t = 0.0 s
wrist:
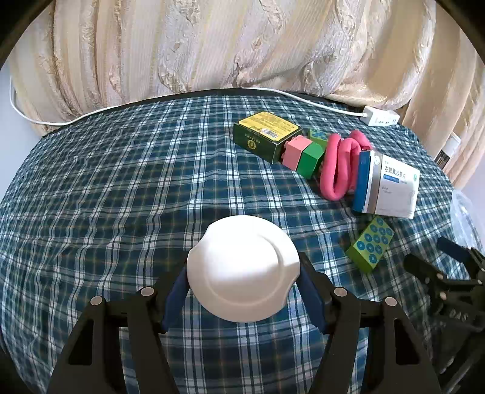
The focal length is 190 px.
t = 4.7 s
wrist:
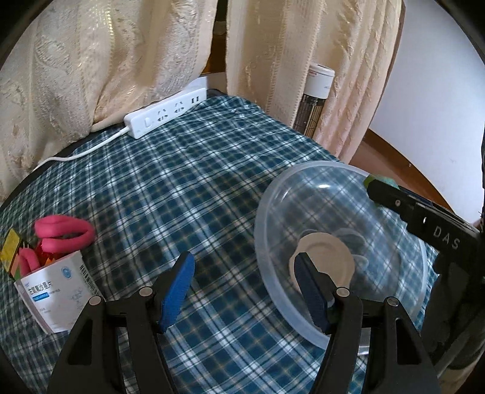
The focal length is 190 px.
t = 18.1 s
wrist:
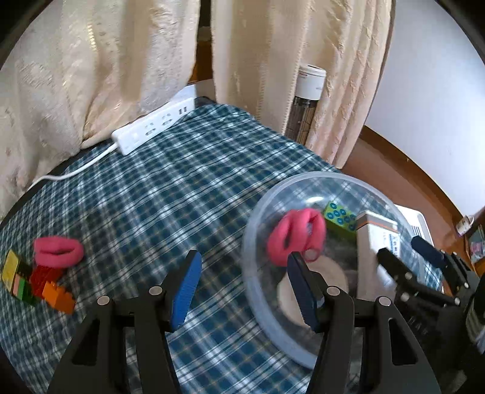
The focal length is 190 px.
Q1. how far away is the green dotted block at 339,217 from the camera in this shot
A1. It's about 0.197 m away.

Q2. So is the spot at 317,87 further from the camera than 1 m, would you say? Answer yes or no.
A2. no

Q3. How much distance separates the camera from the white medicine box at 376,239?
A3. Somewhere near 0.157 m.

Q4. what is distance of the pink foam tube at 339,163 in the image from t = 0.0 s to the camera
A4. The depth is 0.176 m.

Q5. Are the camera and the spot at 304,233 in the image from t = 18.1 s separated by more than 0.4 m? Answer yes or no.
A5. no

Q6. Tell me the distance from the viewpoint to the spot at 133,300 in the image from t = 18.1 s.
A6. It's about 0.066 m away.

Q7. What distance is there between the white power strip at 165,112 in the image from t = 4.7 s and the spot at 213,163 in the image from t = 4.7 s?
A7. Somewhere around 0.164 m.

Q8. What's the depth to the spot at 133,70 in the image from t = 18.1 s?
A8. Estimated at 0.216 m.

